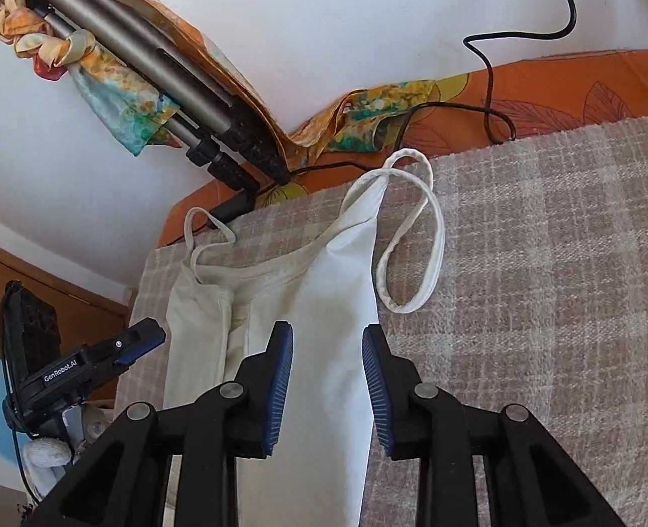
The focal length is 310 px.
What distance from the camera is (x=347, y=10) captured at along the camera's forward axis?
0.506 ft

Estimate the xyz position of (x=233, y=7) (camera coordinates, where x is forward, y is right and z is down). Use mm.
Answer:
(155, -64, -180)

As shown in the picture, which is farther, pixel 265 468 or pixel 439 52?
pixel 439 52

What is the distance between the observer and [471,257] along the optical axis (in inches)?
5.38

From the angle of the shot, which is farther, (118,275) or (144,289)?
(118,275)

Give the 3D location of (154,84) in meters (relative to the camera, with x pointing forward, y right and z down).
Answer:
(0.164, -0.118, -0.123)

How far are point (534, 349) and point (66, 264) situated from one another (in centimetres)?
171.5

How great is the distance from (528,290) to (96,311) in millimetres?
1685

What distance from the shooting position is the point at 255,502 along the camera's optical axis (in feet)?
0.428

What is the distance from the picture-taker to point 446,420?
2.53 inches

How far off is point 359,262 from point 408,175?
5.2cm

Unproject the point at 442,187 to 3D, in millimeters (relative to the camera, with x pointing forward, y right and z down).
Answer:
(160, 66, -42)

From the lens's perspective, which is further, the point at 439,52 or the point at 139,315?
the point at 139,315

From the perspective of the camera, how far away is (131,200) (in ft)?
1.530

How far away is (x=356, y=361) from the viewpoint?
5.17 inches

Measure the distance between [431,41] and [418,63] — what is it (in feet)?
0.075

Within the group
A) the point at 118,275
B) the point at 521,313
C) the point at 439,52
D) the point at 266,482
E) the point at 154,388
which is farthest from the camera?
the point at 118,275

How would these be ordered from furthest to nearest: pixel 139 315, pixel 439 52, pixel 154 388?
1. pixel 139 315
2. pixel 154 388
3. pixel 439 52

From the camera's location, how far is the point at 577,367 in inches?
3.46

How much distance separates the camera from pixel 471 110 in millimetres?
168

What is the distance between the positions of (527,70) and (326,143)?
17.0cm

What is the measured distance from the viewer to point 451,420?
0.064 metres

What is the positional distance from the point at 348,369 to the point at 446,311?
5.2 cm
